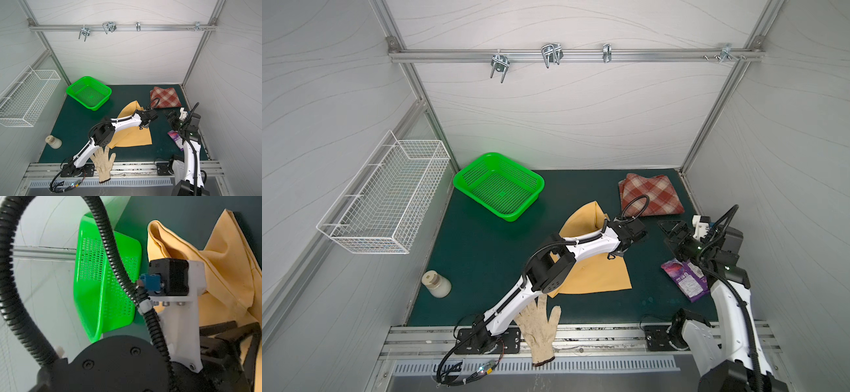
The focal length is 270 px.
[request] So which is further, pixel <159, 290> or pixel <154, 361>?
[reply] pixel <159, 290>
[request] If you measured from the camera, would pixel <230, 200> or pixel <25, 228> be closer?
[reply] pixel <230, 200>
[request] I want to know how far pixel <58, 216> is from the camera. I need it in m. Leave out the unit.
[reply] 0.852
